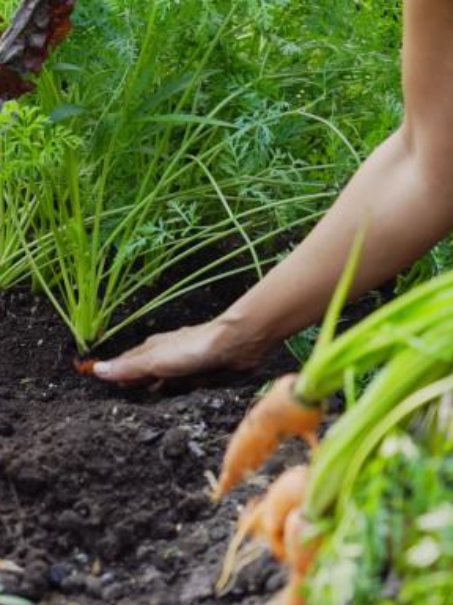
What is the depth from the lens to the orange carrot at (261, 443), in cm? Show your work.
Edges: (220, 469), (322, 410)
True size parallel to the image plane ~ 6.7 cm
Size in pixels = sqrt((322 - 220)**2 + (469 - 410)**2) = 118 px
Focal length ~ 2580 px
Distance from the camera = focal length * true size / size in pixels = 2580 * 6.7 / 118 = 146.5 cm
